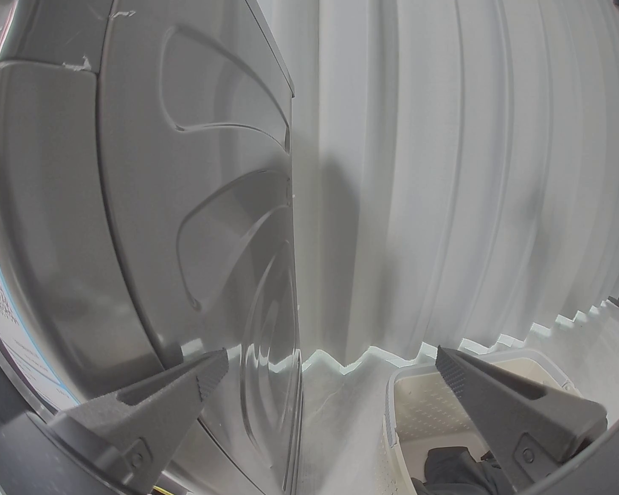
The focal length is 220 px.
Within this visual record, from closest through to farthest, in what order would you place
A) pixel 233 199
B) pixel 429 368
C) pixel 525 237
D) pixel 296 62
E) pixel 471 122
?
pixel 233 199 < pixel 429 368 < pixel 296 62 < pixel 471 122 < pixel 525 237

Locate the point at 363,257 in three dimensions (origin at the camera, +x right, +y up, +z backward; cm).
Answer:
(14.4, -2.6, -58.2)

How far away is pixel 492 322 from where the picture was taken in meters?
0.68

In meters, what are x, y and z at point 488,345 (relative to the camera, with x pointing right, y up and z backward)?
(0.737, -0.418, -0.704)

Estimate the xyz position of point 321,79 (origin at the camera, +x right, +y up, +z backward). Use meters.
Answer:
(0.025, 0.441, -0.490)

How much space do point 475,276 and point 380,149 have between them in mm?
503

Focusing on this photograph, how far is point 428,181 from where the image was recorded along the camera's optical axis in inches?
20.79

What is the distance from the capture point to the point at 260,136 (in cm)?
18.9

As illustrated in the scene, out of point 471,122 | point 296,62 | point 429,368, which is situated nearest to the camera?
point 429,368

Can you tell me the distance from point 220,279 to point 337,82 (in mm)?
561

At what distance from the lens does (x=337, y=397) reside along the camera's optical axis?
0.63 metres

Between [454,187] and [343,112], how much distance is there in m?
0.35

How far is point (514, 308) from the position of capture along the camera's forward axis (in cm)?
69.0

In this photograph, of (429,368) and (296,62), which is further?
(296,62)

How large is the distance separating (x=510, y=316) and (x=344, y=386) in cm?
76.8

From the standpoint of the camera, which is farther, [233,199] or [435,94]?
[435,94]

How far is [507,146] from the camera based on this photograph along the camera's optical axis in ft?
1.43

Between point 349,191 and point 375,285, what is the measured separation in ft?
0.99

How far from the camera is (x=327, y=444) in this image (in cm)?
48.8

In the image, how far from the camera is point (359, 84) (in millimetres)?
432

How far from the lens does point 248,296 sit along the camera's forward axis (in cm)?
17.6

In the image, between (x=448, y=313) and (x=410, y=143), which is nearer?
(x=410, y=143)

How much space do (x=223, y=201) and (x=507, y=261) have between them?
88.5 cm
